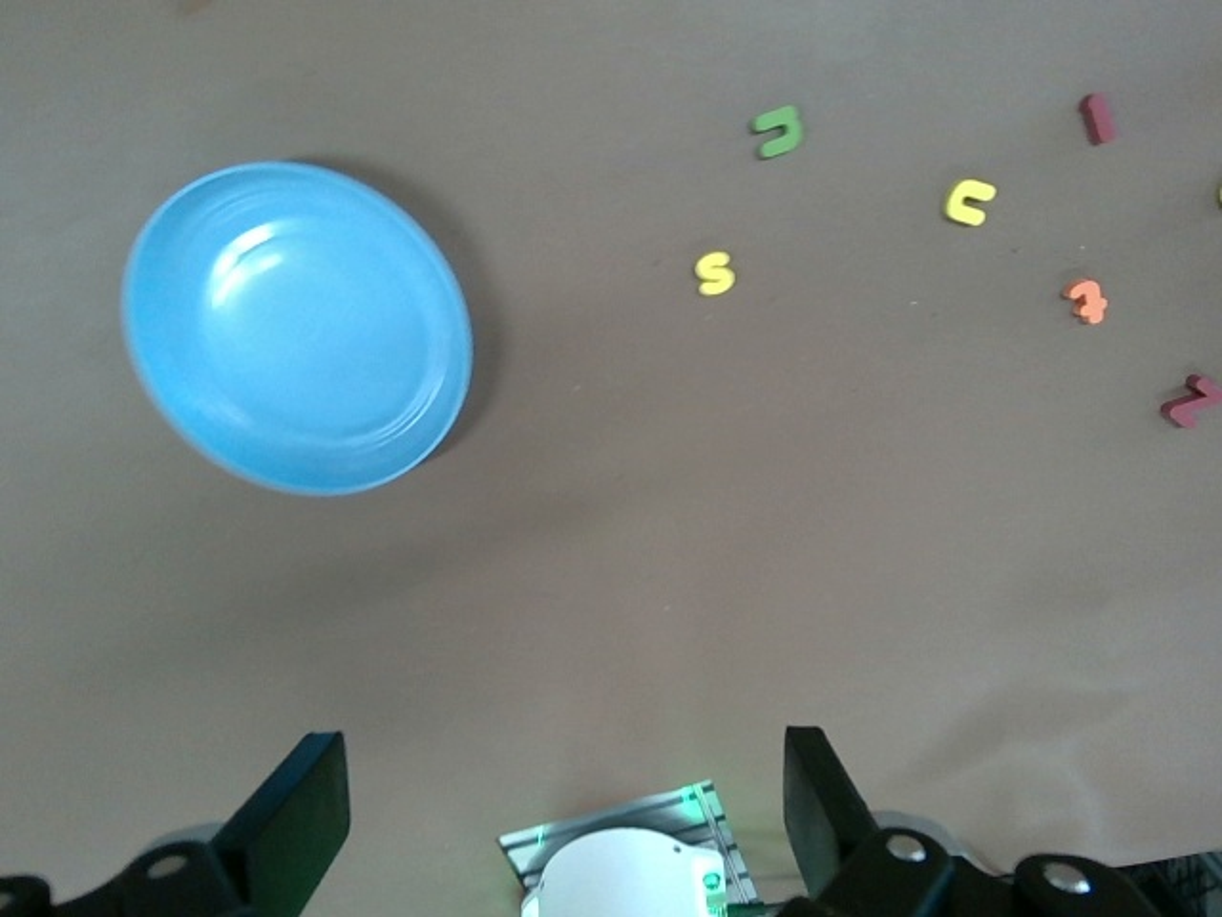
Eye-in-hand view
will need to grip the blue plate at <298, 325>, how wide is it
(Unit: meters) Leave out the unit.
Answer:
0.197
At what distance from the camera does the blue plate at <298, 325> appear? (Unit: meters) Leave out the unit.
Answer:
0.451
